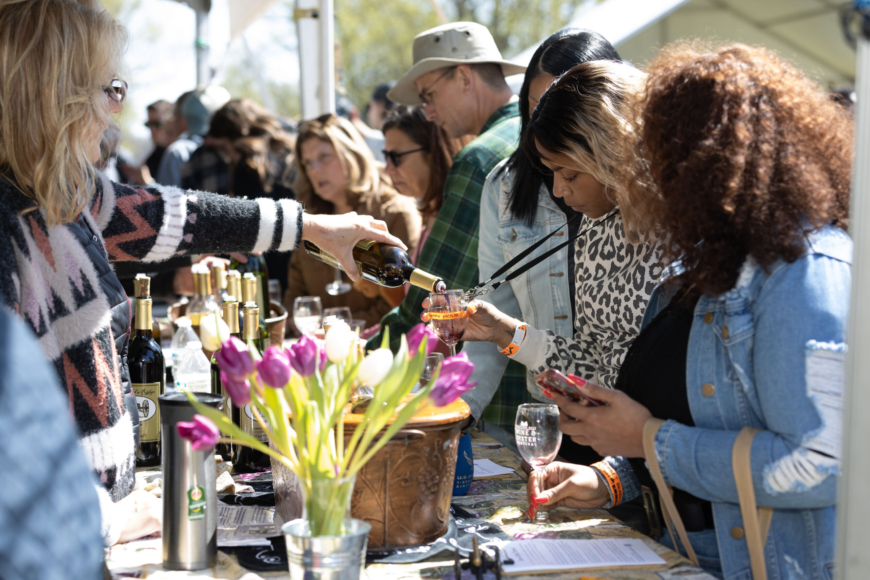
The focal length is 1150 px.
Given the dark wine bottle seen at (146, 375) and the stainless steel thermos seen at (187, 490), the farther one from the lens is the dark wine bottle.
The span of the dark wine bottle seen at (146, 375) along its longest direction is 0.3 meters.
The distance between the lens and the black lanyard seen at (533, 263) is 2.0 meters.
